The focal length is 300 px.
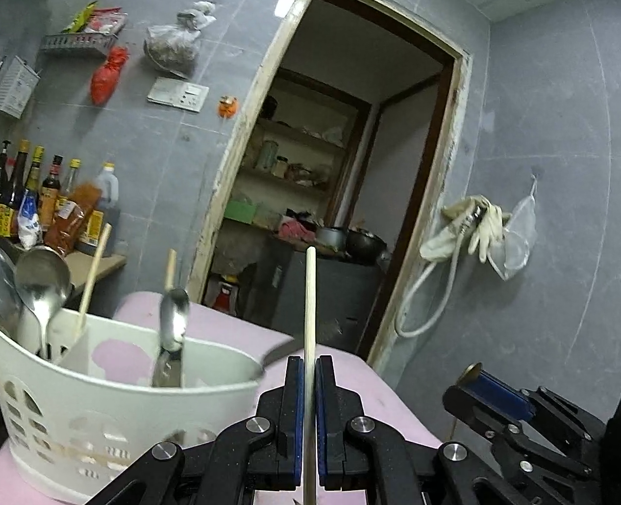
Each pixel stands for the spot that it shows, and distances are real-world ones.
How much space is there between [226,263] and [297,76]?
4.947 feet

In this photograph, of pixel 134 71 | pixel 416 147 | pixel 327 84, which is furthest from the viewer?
pixel 327 84

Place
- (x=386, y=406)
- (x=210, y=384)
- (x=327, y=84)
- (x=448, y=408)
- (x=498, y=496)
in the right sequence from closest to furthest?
(x=498, y=496), (x=448, y=408), (x=210, y=384), (x=386, y=406), (x=327, y=84)

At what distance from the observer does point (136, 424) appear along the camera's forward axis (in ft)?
0.37

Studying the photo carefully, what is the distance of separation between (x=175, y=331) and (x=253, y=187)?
2.08m

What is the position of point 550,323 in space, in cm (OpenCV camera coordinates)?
(64.1, 16.3, 59.5)

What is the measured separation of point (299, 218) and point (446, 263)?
1303 mm

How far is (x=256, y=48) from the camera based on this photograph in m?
0.79

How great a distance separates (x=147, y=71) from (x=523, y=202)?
1183 mm

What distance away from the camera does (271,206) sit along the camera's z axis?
2.21 m

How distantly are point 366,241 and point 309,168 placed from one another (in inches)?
40.09

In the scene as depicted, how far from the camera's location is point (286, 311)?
4.339ft

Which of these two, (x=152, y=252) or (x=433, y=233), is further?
(x=433, y=233)

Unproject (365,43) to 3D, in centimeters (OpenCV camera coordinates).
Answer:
(34.3, -131.3, 152.3)

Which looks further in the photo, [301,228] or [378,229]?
[301,228]

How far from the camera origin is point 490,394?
0.16 m

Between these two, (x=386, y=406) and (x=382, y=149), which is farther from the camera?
(x=382, y=149)

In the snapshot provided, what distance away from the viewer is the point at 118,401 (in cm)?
10.9

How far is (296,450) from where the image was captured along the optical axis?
6.8 centimetres

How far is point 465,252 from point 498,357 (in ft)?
1.32

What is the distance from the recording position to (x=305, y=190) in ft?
7.40

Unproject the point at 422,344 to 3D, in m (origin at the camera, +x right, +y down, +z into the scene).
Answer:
(0.429, 0.339, 1.049)

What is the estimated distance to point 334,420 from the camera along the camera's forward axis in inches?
3.07
